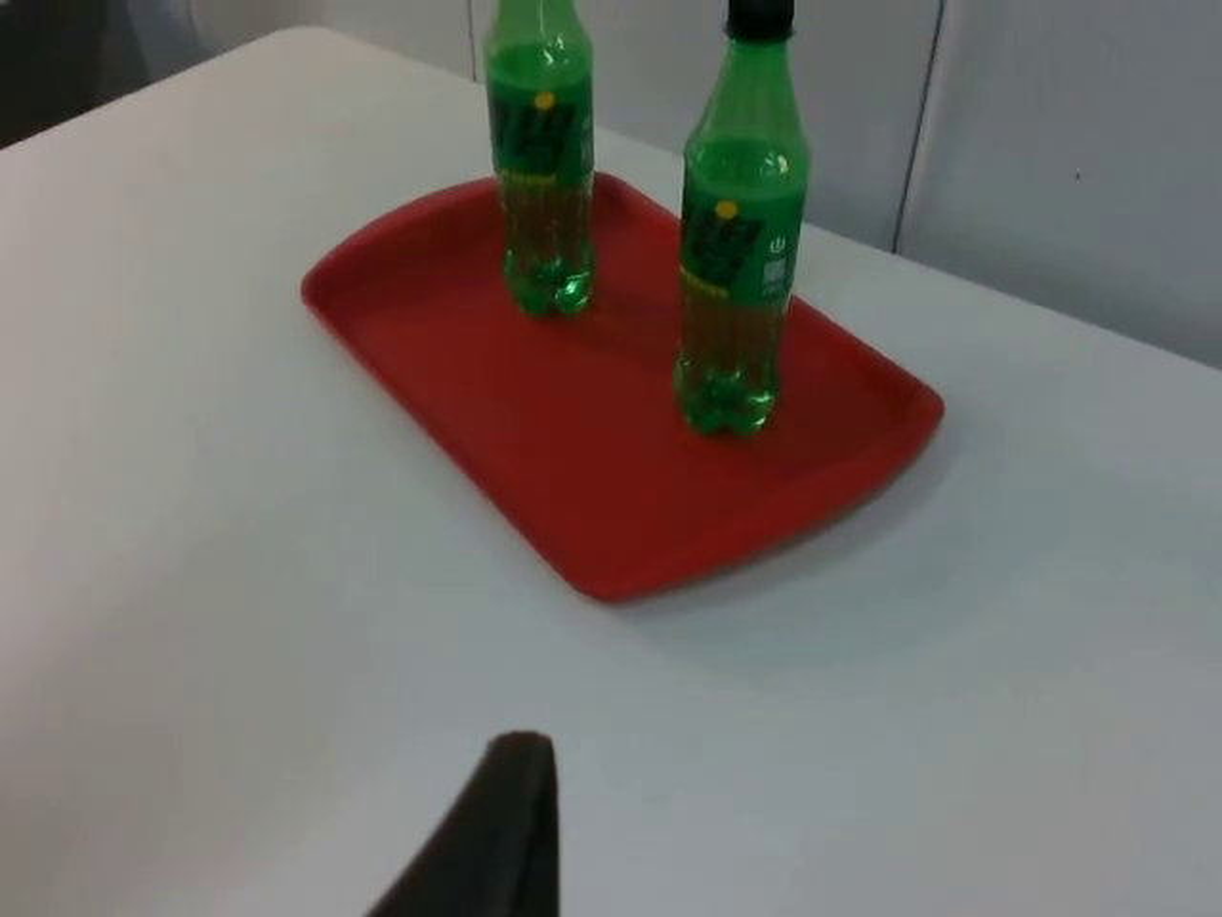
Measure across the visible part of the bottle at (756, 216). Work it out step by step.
Actual span ≈ 5.9 cm
Endpoints: (682, 212), (800, 219)
Apparent span = √((800 - 682)² + (219 - 212)²) = 118 px
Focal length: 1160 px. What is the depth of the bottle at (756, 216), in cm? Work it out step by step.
Distance from the camera = focal length × actual span / apparent span = 1160 × 5.9 / 118 = 58.0 cm
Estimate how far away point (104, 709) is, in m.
0.532
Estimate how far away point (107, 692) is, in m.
0.539
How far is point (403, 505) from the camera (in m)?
0.629
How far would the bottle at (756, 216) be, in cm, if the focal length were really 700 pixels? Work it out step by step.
Distance from the camera = focal length × actual span / apparent span = 700 × 5.9 / 118 = 35.0 cm
